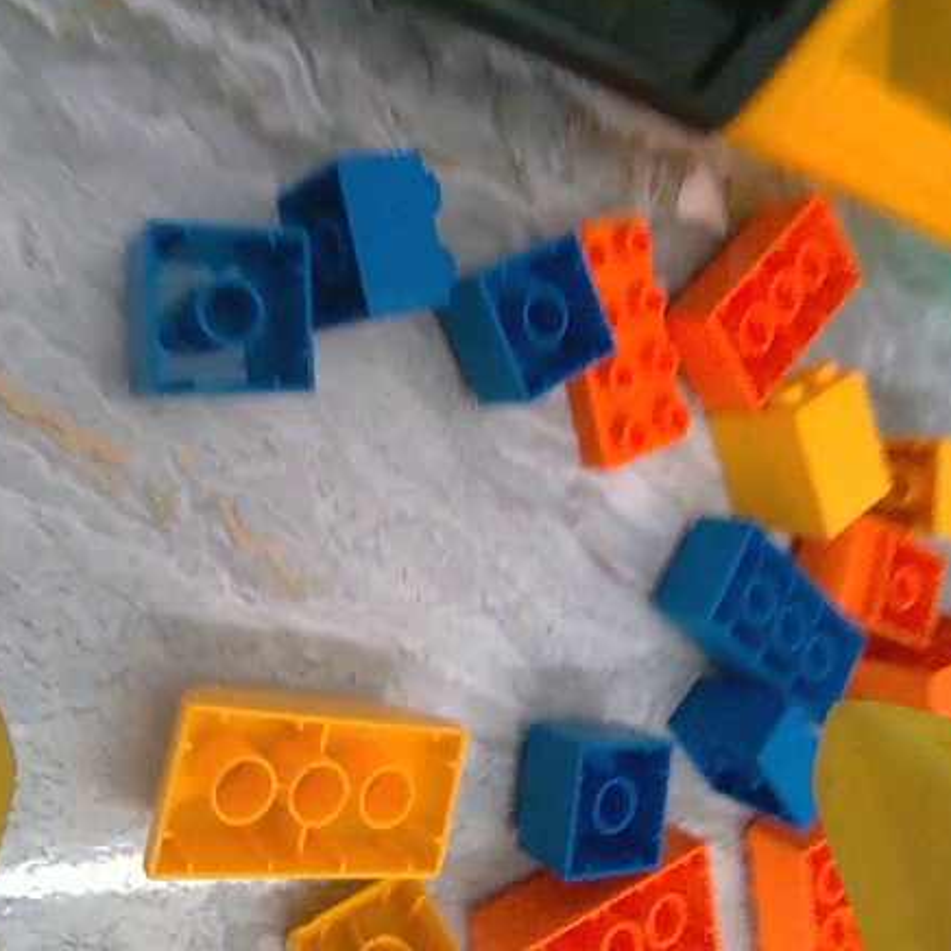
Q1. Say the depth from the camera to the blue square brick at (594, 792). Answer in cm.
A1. 20.6 cm, roughly.

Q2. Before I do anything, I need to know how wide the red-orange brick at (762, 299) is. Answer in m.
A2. Close to 0.038 m.

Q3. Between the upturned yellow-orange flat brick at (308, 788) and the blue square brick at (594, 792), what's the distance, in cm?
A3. Somewhere around 7.4 cm.

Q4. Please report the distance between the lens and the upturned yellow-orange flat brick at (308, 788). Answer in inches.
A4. Approximately 6.9 in.

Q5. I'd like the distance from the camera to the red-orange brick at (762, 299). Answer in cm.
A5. Around 23.9 cm.

